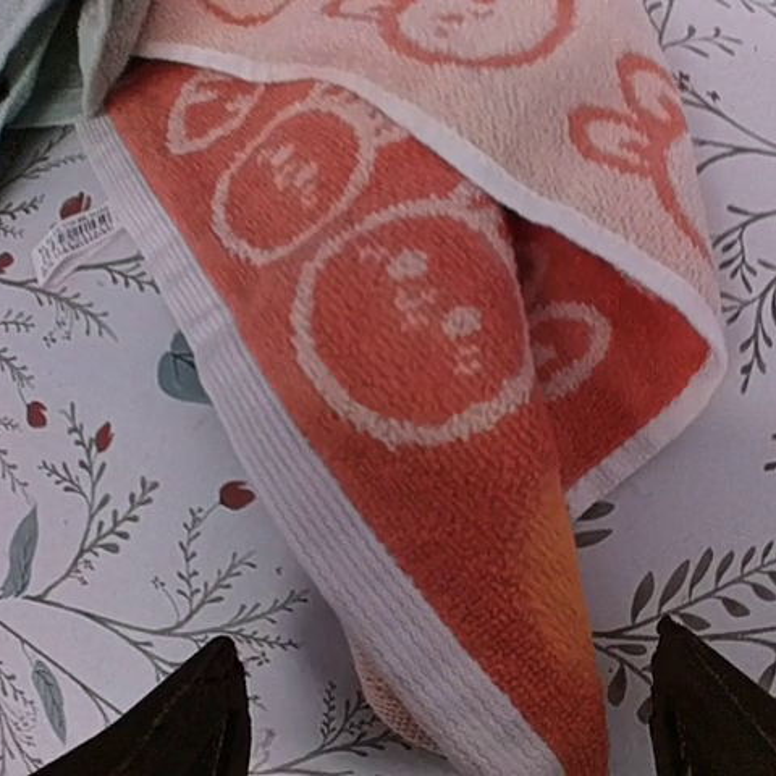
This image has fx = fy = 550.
1. How far is it from the fingertips to the cloth at pixel x=448, y=400?
From the end effector fingertips to the cloth at pixel x=448, y=400 it is 50 millimetres.
